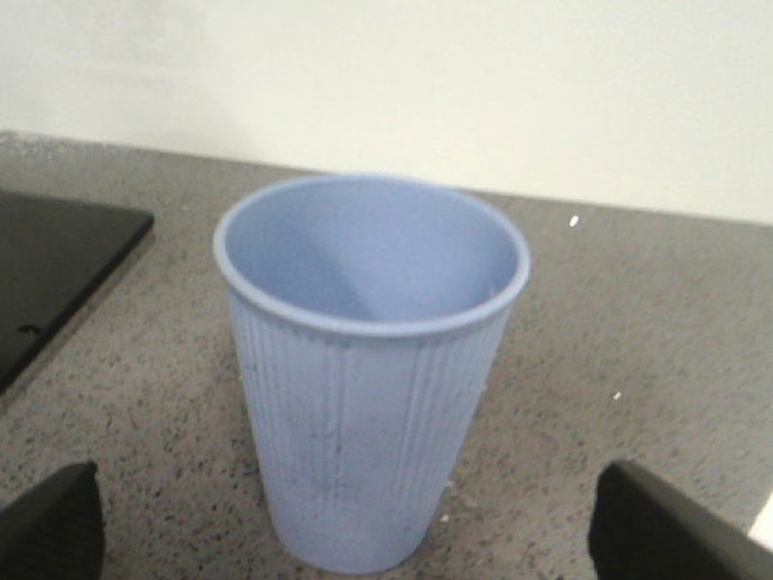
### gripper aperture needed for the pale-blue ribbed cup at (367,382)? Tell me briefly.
2.7 inches wide.

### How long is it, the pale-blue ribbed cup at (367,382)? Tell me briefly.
It measures roughly 4.4 inches.

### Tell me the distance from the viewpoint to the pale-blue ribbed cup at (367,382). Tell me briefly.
6.2 inches or so.

